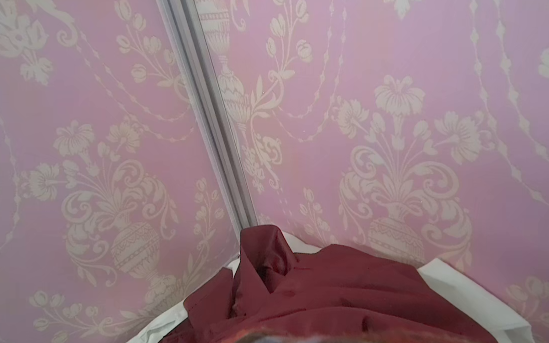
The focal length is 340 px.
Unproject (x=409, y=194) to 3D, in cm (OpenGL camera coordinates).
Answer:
(15.3, -2.6, -38.8)

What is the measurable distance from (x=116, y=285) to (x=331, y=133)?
0.413 meters

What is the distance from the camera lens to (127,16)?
0.474 metres

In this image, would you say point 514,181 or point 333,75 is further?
point 333,75

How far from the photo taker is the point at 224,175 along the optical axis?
634 mm

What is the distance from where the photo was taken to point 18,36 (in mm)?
394

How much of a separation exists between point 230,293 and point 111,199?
231 millimetres

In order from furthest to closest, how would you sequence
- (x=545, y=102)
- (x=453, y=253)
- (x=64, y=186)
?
1. (x=64, y=186)
2. (x=453, y=253)
3. (x=545, y=102)

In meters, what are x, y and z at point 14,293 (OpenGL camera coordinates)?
(-0.353, -0.156, -0.435)

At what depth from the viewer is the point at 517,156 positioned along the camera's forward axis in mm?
290

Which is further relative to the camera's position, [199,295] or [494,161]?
[199,295]

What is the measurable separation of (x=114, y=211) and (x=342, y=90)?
375mm

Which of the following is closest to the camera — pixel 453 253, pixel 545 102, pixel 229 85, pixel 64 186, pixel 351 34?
pixel 545 102

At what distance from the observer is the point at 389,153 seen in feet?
1.256

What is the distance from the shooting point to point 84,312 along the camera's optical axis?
51.0 cm

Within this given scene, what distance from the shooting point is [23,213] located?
16.82 inches

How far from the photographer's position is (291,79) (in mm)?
438

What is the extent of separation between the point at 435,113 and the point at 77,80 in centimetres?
42.8

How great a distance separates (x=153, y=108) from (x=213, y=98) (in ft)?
0.318

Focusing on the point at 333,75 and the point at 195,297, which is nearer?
the point at 333,75

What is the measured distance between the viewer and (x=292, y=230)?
2.001ft

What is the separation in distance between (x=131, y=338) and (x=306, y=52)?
0.508m

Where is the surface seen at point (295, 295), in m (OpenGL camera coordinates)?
(0.023, -0.129, -0.363)
